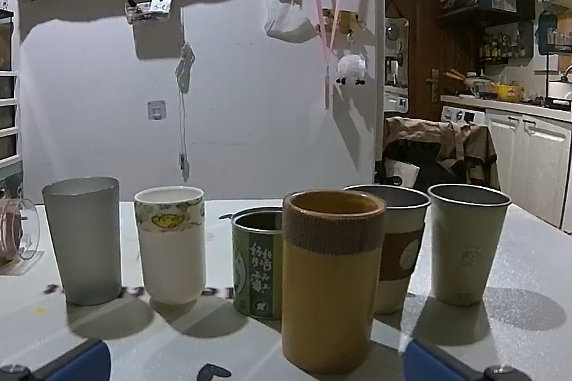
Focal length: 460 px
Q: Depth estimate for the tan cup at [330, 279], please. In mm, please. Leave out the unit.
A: 291
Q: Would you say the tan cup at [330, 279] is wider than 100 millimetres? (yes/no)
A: No.
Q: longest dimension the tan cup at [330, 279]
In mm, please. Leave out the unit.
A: 135
